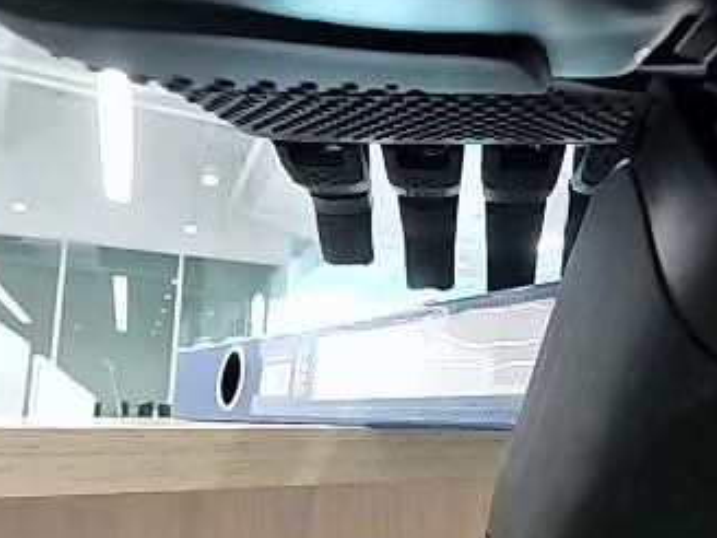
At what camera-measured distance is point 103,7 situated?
66mm

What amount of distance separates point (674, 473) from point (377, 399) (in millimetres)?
132

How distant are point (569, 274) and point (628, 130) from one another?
1.7cm

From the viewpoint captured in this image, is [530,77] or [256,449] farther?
[256,449]

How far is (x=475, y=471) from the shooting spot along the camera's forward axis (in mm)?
175

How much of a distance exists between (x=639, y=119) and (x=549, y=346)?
26 millimetres

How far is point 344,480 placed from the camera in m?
0.174

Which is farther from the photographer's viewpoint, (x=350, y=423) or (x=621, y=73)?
(x=350, y=423)

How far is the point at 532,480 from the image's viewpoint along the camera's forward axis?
0.242 feet

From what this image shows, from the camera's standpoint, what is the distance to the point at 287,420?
0.241m

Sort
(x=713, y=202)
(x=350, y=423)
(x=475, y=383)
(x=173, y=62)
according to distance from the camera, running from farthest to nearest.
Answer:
1. (x=350, y=423)
2. (x=475, y=383)
3. (x=173, y=62)
4. (x=713, y=202)

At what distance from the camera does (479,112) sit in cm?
7.3

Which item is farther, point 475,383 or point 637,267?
point 475,383

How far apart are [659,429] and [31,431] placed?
144 mm

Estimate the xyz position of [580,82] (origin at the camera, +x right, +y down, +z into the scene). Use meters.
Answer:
(0.023, -0.019, 0.065)

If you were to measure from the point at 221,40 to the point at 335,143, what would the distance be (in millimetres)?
32

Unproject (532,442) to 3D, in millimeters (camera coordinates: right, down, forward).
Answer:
(20, 20, 74)

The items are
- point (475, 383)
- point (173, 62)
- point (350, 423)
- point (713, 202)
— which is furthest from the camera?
point (350, 423)

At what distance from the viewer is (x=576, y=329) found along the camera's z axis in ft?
0.211

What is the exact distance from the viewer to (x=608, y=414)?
0.187 ft

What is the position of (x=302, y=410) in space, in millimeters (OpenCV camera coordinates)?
(-17, 47, 231)

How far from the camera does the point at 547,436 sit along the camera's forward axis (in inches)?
2.75

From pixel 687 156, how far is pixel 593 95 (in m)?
0.020
